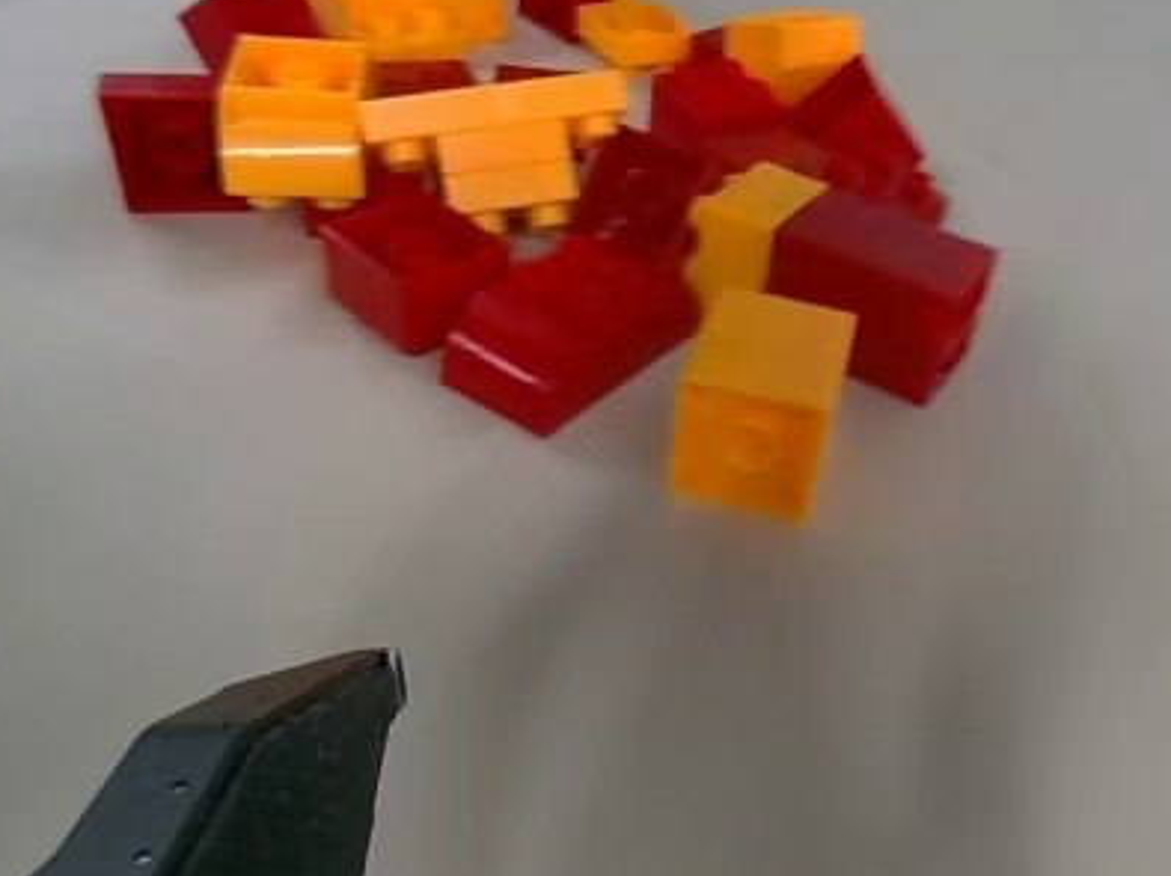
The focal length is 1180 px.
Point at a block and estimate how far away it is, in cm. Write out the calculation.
Pixel: (759, 387)
Edge pixels: (733, 507), (781, 298)
Apparent span = √((781 − 733)² + (507 − 298)²) = 214 px
Physical span ≈ 4.5 cm
Distance = focal length × physical span ÷ apparent span = 1180 × 4.5 ÷ 214 = 24.8 cm
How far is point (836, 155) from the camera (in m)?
0.330
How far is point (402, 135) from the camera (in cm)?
26.5
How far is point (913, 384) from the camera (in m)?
0.279
